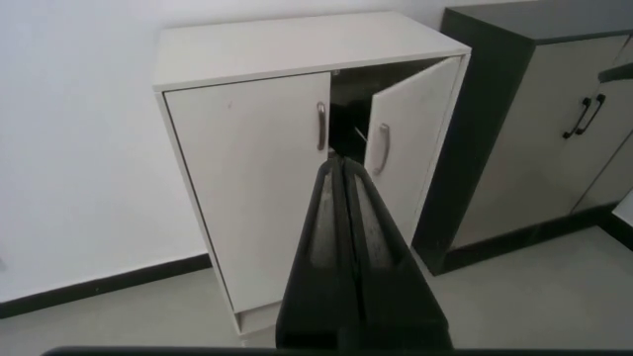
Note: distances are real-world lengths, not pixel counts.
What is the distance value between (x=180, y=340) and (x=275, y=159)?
0.653m

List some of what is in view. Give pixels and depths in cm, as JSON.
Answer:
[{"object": "ajar door", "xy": [406, 148], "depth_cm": 60.9}]

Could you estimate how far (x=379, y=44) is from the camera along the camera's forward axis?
51.6 cm

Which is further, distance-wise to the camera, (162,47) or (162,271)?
(162,271)

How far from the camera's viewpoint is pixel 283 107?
46.7 cm

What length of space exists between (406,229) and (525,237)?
0.569 meters

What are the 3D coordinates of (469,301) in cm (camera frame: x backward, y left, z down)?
(-99.0, -46.7, 36.1)

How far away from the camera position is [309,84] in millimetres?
458

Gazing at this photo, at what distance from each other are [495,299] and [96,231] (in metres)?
1.150

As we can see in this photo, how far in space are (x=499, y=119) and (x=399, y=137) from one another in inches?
9.65

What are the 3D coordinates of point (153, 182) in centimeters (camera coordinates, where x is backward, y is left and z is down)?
(-78.5, 39.3, -0.1)

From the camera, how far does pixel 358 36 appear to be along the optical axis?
0.553 metres

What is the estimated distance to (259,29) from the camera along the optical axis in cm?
58.2

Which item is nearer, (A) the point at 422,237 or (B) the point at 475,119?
(B) the point at 475,119

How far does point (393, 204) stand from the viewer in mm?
697

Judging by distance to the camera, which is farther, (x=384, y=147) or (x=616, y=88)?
(x=616, y=88)

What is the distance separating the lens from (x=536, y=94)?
2.092 feet

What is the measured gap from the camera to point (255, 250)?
0.648 m
